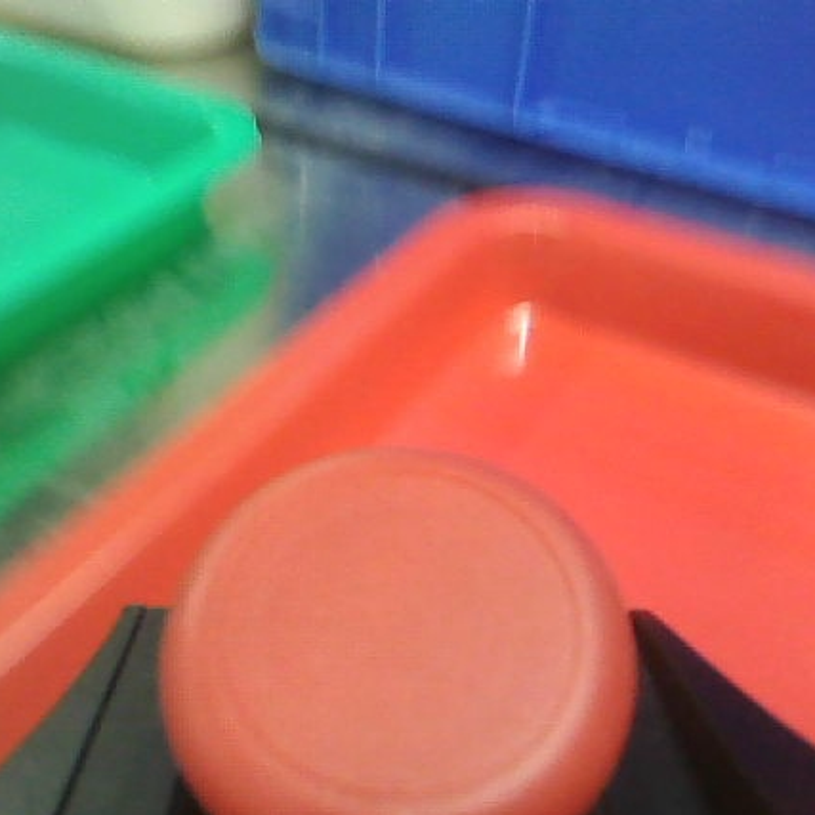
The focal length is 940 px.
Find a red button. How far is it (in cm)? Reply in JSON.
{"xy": [394, 659], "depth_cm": 7.6}
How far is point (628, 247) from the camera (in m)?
0.273
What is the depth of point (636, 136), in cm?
35.8
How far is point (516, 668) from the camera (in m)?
0.076
